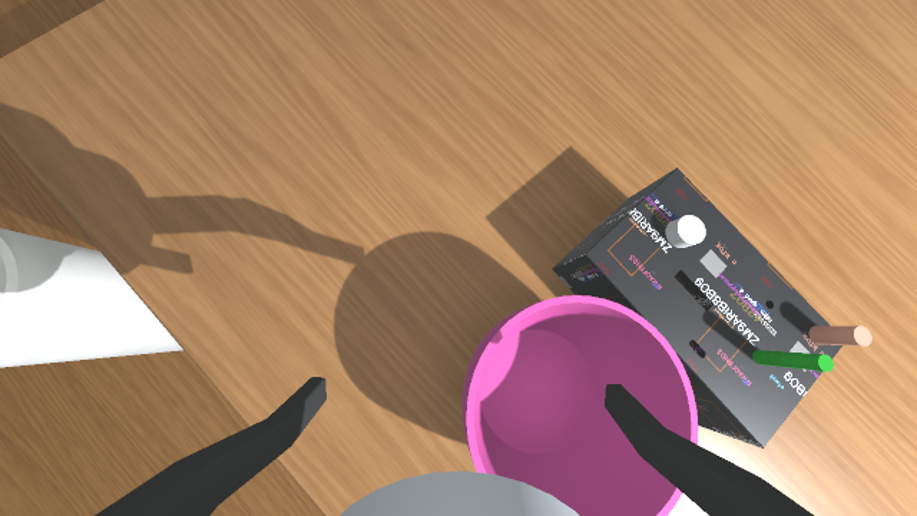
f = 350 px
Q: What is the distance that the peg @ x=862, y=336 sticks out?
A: 2cm
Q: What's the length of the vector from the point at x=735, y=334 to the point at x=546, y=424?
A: 13cm
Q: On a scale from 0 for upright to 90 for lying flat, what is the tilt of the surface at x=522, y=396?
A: 90°
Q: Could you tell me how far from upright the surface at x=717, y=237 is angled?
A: 90°
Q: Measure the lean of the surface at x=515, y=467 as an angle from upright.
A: 18°
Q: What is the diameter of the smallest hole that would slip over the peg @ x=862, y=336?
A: 1cm
